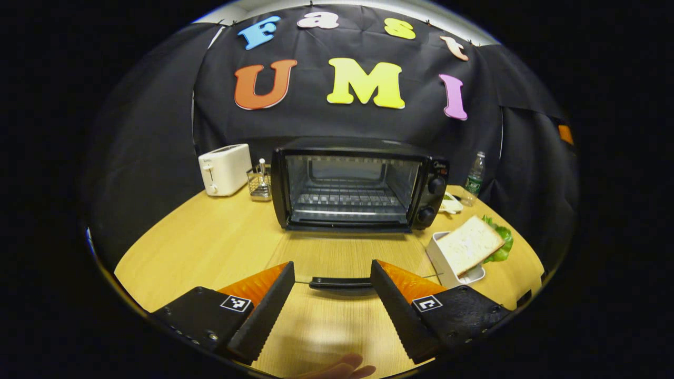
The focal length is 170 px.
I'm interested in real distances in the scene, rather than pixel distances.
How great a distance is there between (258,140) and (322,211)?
1.616ft

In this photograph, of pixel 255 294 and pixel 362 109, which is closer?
pixel 255 294

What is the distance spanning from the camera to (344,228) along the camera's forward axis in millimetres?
319

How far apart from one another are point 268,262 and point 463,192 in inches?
23.11

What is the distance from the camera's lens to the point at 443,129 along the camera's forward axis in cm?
59.0

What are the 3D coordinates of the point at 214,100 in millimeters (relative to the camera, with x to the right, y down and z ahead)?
(-565, -494, 519)

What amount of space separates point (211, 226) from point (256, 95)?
1.990 feet

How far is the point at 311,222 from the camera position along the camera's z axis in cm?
32.1

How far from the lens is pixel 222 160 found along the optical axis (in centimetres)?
40.2

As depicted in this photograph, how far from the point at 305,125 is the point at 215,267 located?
0.60m

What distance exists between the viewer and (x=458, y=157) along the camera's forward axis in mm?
635

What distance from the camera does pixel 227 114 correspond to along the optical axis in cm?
56.5

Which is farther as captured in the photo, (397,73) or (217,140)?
(217,140)

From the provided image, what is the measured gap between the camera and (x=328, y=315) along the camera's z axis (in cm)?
16.6

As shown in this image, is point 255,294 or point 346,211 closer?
point 255,294

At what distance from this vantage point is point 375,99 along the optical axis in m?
0.56

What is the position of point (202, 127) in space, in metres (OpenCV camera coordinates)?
(-0.647, -0.367, 0.576)
